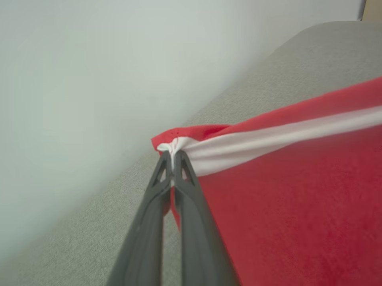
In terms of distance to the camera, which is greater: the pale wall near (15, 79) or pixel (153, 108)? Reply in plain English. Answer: Of the pale wall near (15, 79) and pixel (153, 108), the one sitting further away is pixel (153, 108).
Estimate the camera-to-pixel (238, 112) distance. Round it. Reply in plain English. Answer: Pixel (238, 112) has a depth from the camera of 33 cm.
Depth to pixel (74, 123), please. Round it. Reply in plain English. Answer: The distance from the camera to pixel (74, 123) is 37 cm.
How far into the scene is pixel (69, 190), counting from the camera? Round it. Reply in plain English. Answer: The camera sees pixel (69, 190) at a depth of 41 cm.
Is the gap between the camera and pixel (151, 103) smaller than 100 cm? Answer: yes
